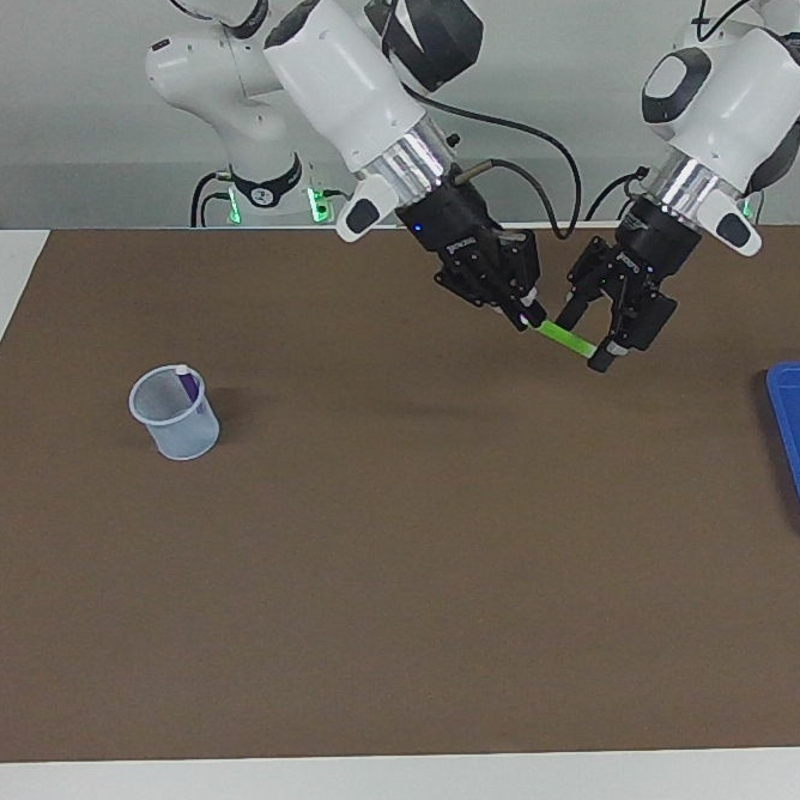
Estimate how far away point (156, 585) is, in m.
0.880
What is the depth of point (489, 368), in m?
1.075
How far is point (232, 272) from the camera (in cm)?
117.2
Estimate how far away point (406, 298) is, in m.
1.148
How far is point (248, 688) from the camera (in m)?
0.817
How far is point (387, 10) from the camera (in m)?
0.661
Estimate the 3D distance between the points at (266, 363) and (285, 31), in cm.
57.2
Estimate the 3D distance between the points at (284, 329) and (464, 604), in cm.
49.9
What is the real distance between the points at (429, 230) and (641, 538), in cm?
48.9
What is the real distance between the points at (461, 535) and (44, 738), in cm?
49.4
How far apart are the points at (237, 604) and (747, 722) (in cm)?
59.4
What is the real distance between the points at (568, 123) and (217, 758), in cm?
155.5
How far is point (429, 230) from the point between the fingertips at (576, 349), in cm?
21.0
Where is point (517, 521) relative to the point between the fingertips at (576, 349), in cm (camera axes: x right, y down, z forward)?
-5.9, 21.6, 15.6
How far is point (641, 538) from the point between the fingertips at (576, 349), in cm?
29.3
